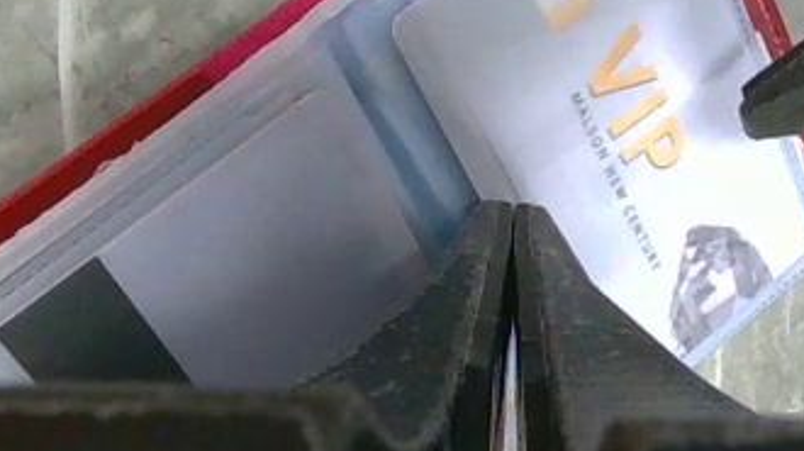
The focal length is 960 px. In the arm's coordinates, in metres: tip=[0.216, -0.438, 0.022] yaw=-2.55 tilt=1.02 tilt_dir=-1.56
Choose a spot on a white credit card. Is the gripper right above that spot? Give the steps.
White credit card: at (264, 269)
Spot straight below the gripper: (487, 217)
Offset right in the image ≈ -0.043 m
Offset up in the image ≈ -0.001 m
Image right, in the arm's axes = (cos(yaw), sin(yaw)) = (cos(-2.55), sin(-2.55)) = (-0.830, -0.558)
Image up, in the arm's axes = (-sin(yaw), cos(yaw)) = (0.558, -0.830)
Move = offset right · image right + offset up · image up = -0.043 · (-0.830, -0.558) + (-0.001) · (0.558, -0.830) = (0.035, 0.025) m
Target = tip + move = (0.216, -0.438) + (0.035, 0.025) = (0.251, -0.413) m
Length of the move = √(0.035² + 0.025²) = 0.043 m
Lined up (within 0.02 m)? 0.043 ≥ 0.02, so no
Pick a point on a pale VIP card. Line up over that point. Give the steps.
Pale VIP card: at (583, 62)
Spot straight below the gripper: (487, 217)
Offset right in the image ≈ 0.010 m
Offset up in the image ≈ 0.024 m
Image right, in the arm's axes = (cos(yaw), sin(yaw)) = (cos(-2.55), sin(-2.55)) = (-0.830, -0.558)
Image up, in the arm's axes = (-sin(yaw), cos(yaw)) = (0.558, -0.830)
Move = offset right · image right + offset up · image up = 0.010 · (-0.830, -0.558) + 0.024 · (0.558, -0.830) = (0.005, -0.026) m
Target = tip + move = (0.216, -0.438) + (0.005, -0.026) = (0.221, -0.464) m
Length of the move = √(0.005² + (-0.026)²) = 0.026 m
Already lined up (within 0.02 m)? 0.026 ≥ 0.02, so no
